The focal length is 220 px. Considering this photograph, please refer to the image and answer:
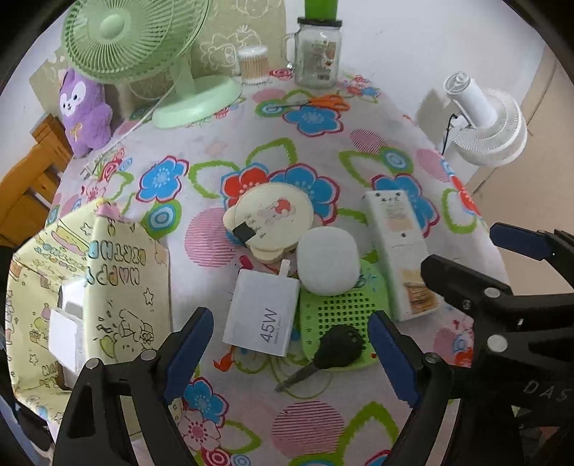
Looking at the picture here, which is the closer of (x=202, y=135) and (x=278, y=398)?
(x=278, y=398)

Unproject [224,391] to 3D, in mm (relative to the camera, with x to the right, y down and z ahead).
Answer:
(-51, 112, 143)

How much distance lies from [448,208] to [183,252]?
294mm

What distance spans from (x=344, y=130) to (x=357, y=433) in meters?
0.339

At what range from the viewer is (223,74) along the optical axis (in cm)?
34.5

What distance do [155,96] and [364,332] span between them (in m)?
0.569

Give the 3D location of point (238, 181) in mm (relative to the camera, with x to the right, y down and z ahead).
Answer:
(-55, -74, 225)

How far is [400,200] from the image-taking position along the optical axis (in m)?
0.188

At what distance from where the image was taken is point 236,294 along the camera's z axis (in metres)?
0.151

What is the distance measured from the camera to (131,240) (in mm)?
127

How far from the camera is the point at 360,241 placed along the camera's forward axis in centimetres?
19.3

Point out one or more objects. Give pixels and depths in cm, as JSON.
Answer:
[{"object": "green perforated mat", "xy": [344, 315], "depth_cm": 15.9}, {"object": "tabletop", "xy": [251, 423], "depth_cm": 13.2}]

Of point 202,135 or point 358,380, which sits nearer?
point 358,380

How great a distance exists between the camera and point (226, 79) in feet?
1.014

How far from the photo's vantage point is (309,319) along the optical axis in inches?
6.28

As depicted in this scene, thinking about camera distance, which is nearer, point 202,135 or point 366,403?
point 366,403

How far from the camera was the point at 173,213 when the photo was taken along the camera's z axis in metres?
0.210

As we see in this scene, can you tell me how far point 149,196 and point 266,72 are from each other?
32.0 centimetres
